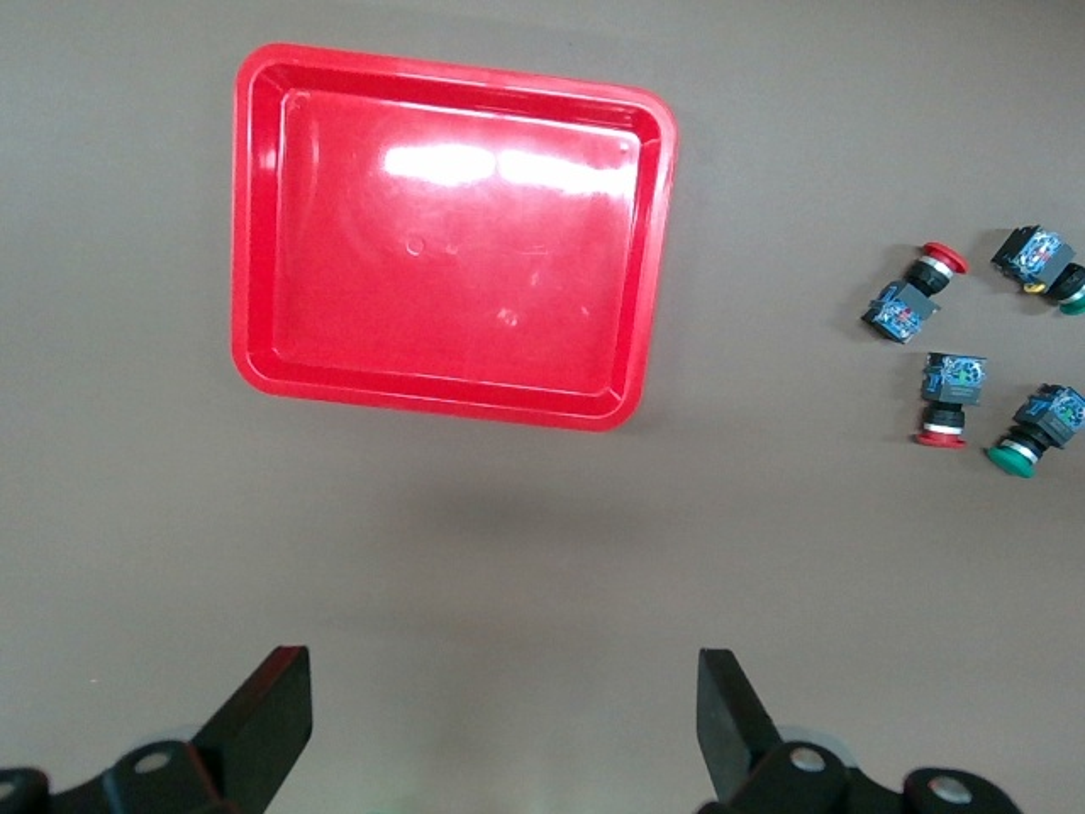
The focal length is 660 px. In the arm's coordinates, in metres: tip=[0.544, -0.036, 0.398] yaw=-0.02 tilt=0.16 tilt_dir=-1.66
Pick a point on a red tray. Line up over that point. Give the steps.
Red tray: at (450, 224)
Going straight down, the gripper lands at: (540, 371)
Gap right in the picture ≈ -0.070 m
Gap up in the picture ≈ 0.122 m
Picture right, in the arm's axes = (cos(yaw), sin(yaw)) = (cos(-0.02), sin(-0.02)) = (1.000, -0.020)
Picture up, in the arm's axes = (-sin(yaw), cos(yaw)) = (0.020, 1.000)
Move = gap right × picture right + gap up × picture up = -0.070 × (1.000, -0.020) + 0.122 × (0.020, 1.000) = (-0.068, 0.123) m
New position = tip + move = (0.544, -0.036) + (-0.068, 0.123) = (0.476, 0.087) m
Length of the move = √((-0.068)² + 0.123²) = 0.141 m
Lined up before moving (within 0.02 m)? 0.141 ≥ 0.02, so no
